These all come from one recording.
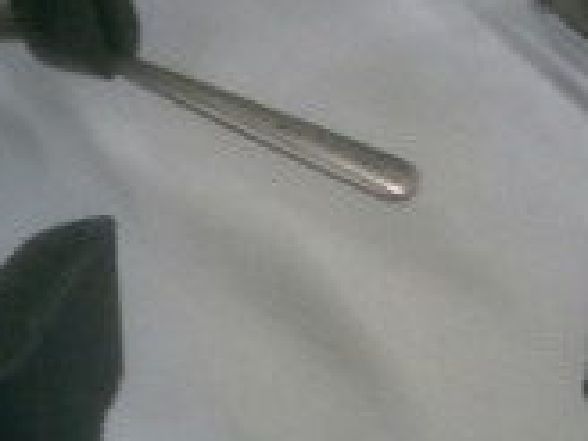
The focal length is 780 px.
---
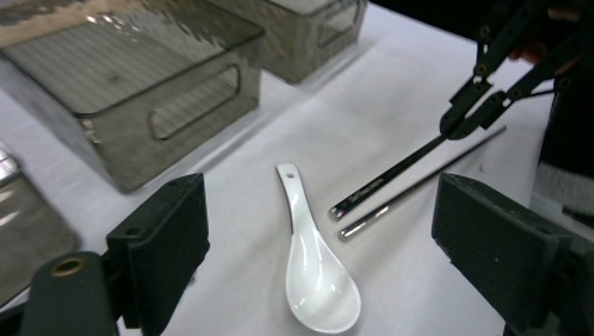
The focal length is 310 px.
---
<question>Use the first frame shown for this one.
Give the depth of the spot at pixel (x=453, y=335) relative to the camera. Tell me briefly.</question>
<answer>Estimated at 21.2 cm.</answer>
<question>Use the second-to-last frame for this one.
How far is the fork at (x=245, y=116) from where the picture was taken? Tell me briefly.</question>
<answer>Approximately 20.2 cm.</answer>
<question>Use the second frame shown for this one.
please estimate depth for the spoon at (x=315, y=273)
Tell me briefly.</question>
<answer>About 20.0 cm from the camera.</answer>
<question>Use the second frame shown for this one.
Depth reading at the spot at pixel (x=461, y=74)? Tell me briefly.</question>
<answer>Its depth is about 38.9 cm.</answer>
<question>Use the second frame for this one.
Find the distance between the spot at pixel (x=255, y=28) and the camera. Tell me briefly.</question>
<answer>Depth: 24.9 cm.</answer>
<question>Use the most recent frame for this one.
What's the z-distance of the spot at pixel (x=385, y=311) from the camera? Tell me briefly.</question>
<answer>About 19.0 cm from the camera.</answer>
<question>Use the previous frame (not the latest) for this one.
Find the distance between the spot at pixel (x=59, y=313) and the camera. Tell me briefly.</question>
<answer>It's roughly 7.8 cm from the lens.</answer>
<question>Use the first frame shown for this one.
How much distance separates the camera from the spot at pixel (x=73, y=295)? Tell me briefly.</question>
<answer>Approximately 8.2 cm.</answer>
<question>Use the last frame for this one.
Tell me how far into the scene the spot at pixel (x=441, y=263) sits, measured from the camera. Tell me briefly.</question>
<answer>21.5 cm.</answer>
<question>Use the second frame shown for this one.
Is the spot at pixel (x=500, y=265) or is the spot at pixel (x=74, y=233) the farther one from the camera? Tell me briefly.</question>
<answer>The spot at pixel (x=74, y=233) is the more distant one.</answer>
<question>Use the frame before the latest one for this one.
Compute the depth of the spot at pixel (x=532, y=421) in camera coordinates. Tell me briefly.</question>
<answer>It's roughly 19.8 cm from the lens.</answer>
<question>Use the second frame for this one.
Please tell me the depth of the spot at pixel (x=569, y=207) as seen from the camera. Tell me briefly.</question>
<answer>It's roughly 112.8 cm from the lens.</answer>
